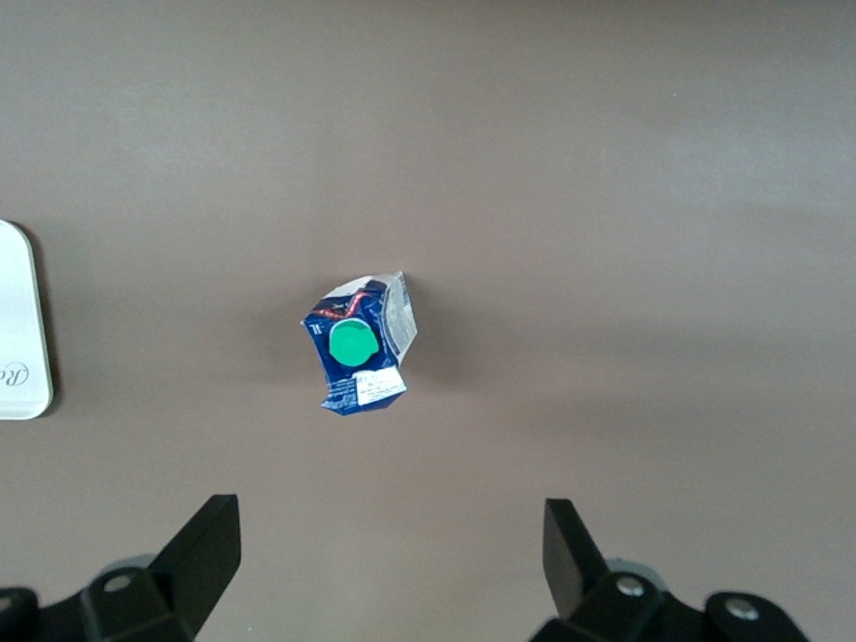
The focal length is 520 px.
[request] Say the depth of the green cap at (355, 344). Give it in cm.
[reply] 37.1
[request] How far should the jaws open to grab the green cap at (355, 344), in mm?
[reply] 34
